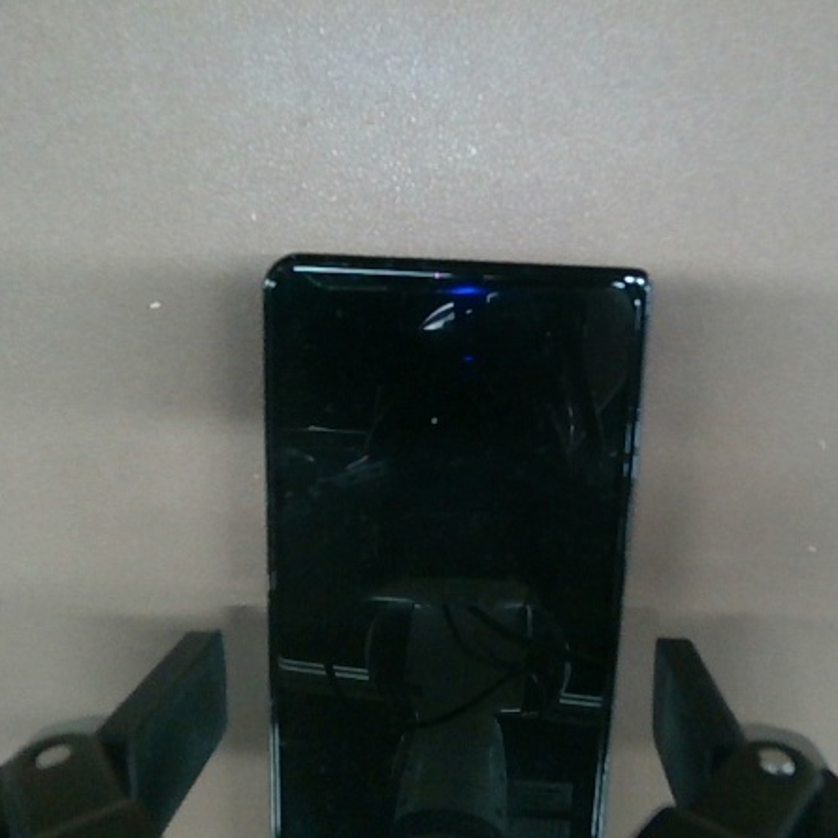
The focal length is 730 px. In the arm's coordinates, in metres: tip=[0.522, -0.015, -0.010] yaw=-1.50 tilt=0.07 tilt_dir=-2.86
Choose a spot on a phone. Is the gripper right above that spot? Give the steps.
Phone: at (454, 400)
Spot straight below the gripper: (446, 654)
Offset right in the picture ≈ 0.003 m
Offset up in the picture ≈ 0.062 m
Picture right, in the arm's axes = (cos(yaw), sin(yaw)) = (cos(-1.50), sin(-1.50)) = (0.071, -0.997)
Picture up, in the arm's axes = (-sin(yaw), cos(yaw)) = (0.997, 0.071)
Move = offset right × picture right + offset up × picture up = 0.003 × (0.071, -0.997) + 0.062 × (0.997, 0.071) = (0.062, 0.001) m
Target = tip + move = (0.522, -0.015) + (0.062, 0.001) = (0.584, -0.014) m
Length of the move = √(0.062² + 0.001²) = 0.062 m
Lined up (within 0.02 m)? 0.062 ≥ 0.02, so no
